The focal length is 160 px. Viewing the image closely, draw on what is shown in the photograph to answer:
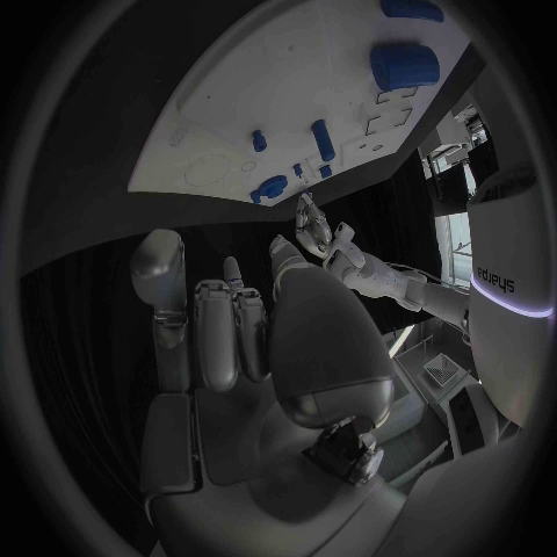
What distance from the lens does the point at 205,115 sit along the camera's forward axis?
8.7 centimetres

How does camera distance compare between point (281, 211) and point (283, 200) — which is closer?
point (283, 200)

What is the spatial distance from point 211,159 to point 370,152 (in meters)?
0.319

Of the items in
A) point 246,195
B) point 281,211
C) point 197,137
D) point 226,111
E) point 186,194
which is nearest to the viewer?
point 226,111

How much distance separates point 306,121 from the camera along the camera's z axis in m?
0.133

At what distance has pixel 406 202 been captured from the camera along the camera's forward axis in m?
1.094

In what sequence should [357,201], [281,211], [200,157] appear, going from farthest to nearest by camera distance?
[357,201], [281,211], [200,157]

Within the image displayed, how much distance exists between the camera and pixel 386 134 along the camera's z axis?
0.186m

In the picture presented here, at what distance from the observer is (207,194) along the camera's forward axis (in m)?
0.237

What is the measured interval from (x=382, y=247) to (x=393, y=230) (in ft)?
0.613

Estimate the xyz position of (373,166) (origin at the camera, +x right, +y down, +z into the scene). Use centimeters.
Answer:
(30.1, -27.5, 37.7)

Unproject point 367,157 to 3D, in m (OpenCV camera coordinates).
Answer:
(0.216, -0.227, 0.286)

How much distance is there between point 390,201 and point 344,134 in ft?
4.729

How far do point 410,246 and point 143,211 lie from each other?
1.790 m

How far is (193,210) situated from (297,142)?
0.221 metres

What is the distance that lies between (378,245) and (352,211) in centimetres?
36.7

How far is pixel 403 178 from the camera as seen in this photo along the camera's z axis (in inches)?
41.79

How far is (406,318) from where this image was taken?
1171 millimetres

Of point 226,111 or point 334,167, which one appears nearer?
point 226,111

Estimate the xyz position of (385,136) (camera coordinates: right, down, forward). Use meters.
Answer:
(0.201, -0.207, 0.195)

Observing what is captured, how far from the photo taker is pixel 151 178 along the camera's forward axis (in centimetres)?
13.1

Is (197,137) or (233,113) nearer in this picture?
(233,113)

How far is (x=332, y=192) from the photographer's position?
598 millimetres
